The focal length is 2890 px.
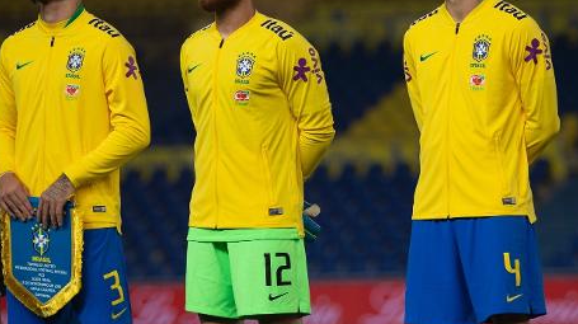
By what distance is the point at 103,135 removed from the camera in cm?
1304

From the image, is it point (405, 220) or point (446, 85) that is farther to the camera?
point (405, 220)

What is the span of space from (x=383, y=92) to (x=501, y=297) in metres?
30.6

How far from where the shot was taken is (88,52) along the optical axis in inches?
511

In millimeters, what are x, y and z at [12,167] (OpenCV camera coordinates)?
(-1252, 23, 13092)

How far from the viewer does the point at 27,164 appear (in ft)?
42.7

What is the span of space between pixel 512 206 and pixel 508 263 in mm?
257

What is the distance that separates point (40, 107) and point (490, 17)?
2.09 metres

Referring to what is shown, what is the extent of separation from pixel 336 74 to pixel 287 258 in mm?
30555

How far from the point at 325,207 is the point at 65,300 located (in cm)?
2612

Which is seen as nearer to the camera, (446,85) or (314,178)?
(446,85)

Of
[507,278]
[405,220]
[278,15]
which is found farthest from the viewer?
[278,15]

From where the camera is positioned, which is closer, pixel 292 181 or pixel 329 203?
pixel 292 181

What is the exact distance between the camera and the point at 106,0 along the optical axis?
146ft

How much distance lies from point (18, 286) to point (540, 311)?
2.38 meters

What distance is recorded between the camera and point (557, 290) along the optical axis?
3123cm

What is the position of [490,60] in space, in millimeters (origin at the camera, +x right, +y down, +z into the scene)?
(855, -430, 12233)

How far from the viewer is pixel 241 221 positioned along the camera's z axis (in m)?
12.7

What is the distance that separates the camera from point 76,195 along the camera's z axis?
42.3 ft

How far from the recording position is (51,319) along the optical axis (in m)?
12.8

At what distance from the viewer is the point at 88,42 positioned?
13.0 meters

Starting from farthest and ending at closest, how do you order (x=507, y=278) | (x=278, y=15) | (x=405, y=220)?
(x=278, y=15)
(x=405, y=220)
(x=507, y=278)

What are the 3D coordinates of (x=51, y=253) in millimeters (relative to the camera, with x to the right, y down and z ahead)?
(-1046, 403, 12747)
